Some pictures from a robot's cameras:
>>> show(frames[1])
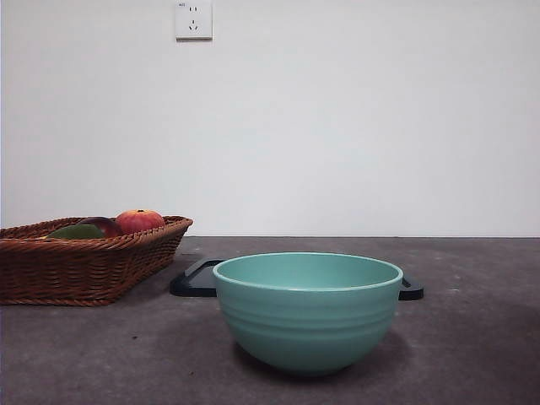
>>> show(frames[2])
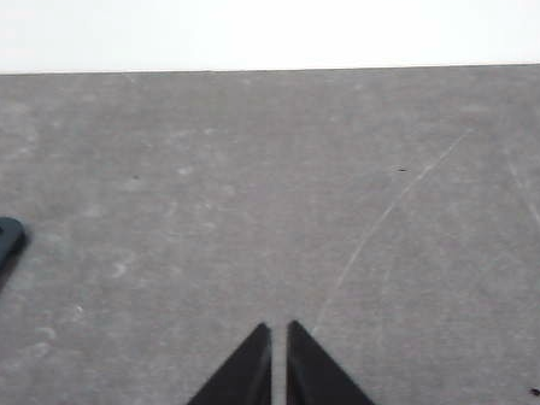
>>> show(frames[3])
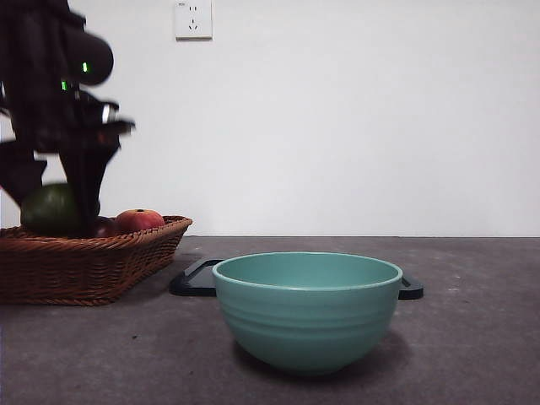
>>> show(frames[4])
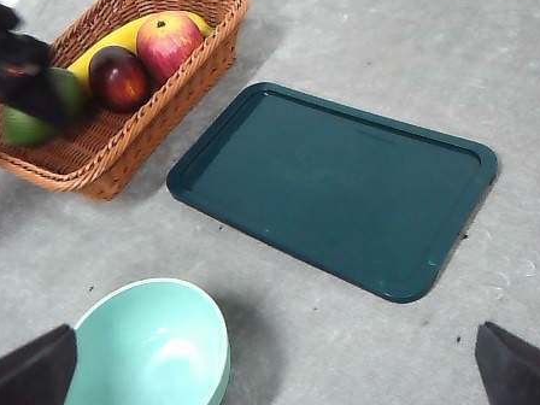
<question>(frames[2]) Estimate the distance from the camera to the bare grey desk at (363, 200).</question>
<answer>42.4 cm.</answer>
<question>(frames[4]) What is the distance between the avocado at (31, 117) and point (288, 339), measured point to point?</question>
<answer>30.4 cm.</answer>
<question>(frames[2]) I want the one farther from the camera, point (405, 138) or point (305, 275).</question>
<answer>Point (405, 138).</answer>
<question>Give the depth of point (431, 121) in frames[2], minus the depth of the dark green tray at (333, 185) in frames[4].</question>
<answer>8.7 cm.</answer>
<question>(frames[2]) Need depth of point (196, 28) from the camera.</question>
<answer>67.3 cm.</answer>
